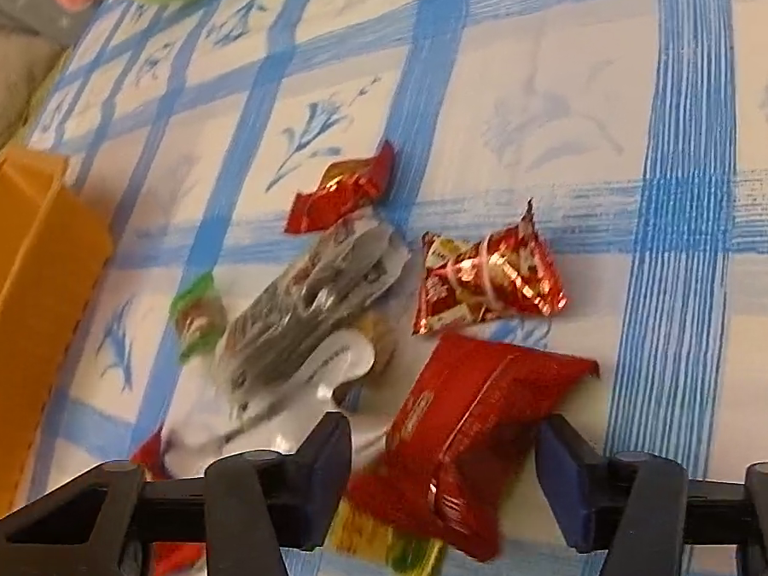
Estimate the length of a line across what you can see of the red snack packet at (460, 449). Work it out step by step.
True size ≈ 5.9 cm
Edges: (412, 536), (518, 346)
Apparent size = √((518 − 412)² + (536 − 346)²) = 218 px
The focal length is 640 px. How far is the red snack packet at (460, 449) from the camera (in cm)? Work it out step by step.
Distance = focal length × true size ÷ apparent size = 640 × 5.9 ÷ 218 = 17.3 cm
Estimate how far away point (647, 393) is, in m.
0.16
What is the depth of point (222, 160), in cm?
33.7
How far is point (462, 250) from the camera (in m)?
0.21
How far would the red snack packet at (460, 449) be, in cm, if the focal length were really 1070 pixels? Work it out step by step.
Distance = focal length × true size ÷ apparent size = 1070 × 5.9 ÷ 218 = 29.0 cm
